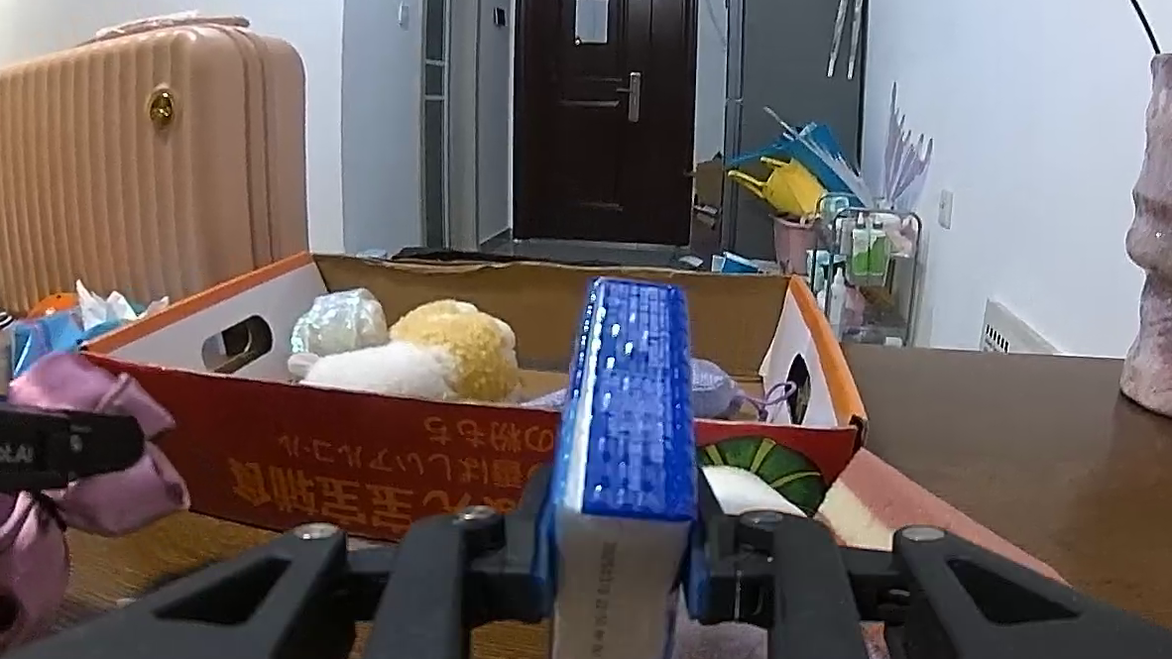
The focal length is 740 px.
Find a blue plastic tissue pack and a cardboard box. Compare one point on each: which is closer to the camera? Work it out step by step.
Blue plastic tissue pack: pixel (625, 482), depth ~ 11.6 cm
Cardboard box: pixel (267, 450), depth ~ 25.9 cm
Depths: 11.6 < 25.9
Closer: blue plastic tissue pack
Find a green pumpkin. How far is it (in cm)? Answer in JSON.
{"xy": [790, 472], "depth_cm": 23.3}
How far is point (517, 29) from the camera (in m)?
4.58
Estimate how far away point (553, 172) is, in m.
4.79
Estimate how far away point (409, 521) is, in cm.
25.9
